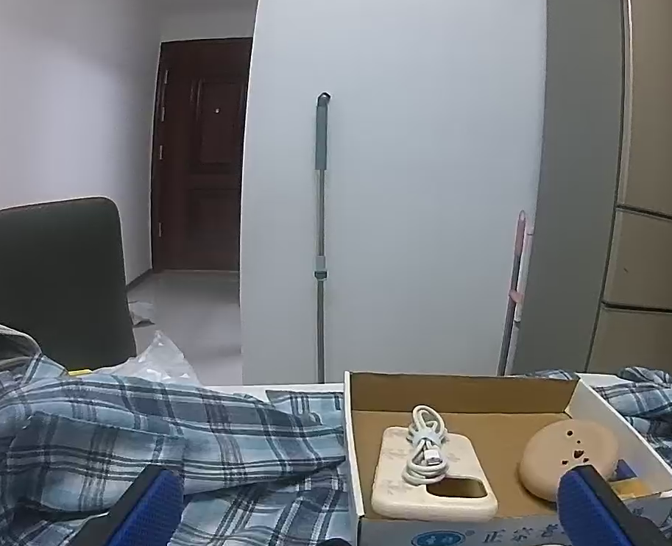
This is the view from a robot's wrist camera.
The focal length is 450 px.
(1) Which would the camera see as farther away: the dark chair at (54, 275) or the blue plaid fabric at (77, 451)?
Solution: the dark chair
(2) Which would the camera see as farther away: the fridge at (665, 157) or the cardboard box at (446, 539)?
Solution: the fridge
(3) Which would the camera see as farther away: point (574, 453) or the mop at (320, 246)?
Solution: the mop at (320, 246)
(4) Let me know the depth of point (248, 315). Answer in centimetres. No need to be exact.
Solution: 144 centimetres
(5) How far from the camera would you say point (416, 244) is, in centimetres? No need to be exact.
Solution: 143 centimetres
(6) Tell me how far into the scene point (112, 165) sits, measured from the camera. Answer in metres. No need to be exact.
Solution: 3.02 metres
